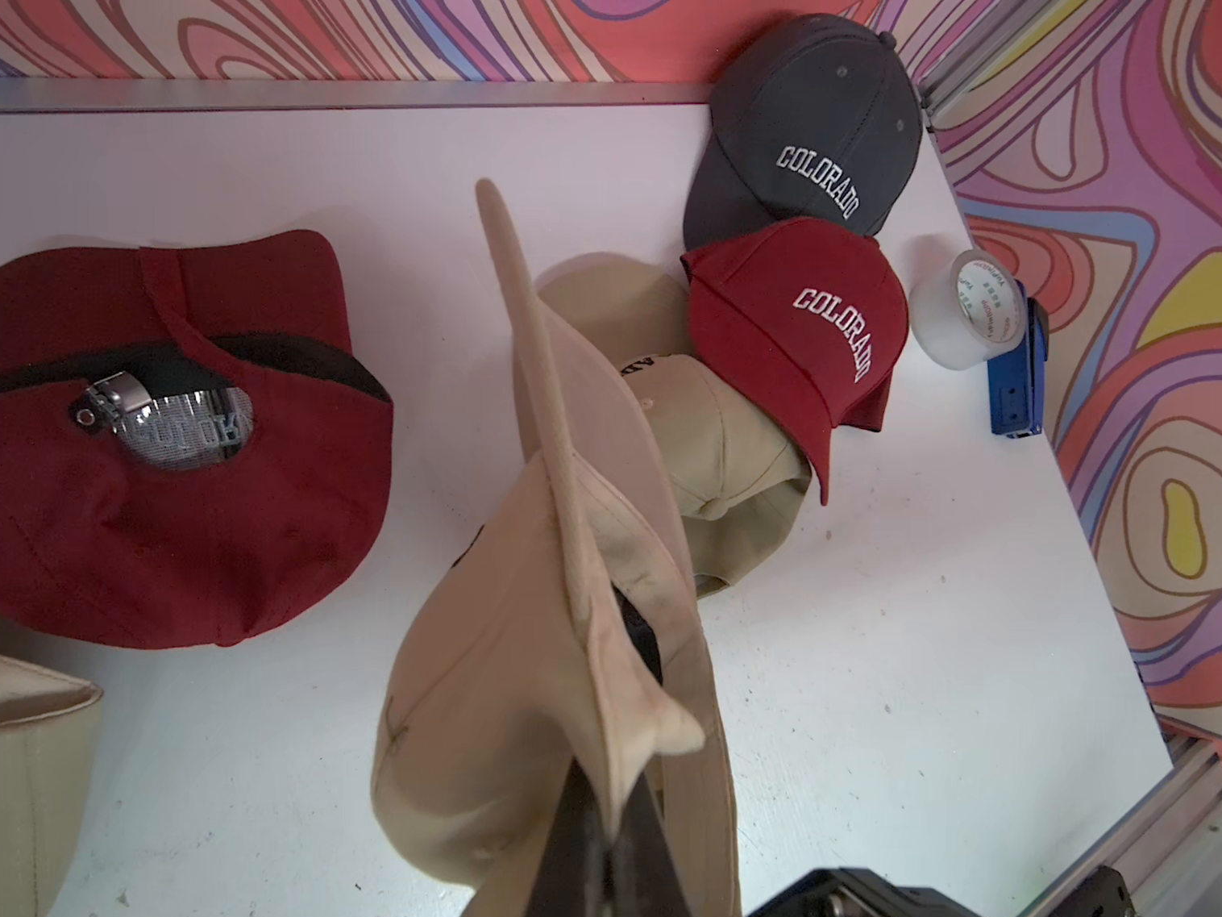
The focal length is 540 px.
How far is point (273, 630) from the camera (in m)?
0.307
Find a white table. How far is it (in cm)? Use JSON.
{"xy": [911, 669], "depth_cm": 45.1}
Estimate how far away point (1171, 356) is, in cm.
52.7
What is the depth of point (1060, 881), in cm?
46.1
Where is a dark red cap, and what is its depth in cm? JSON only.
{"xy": [109, 470], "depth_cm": 26.0}
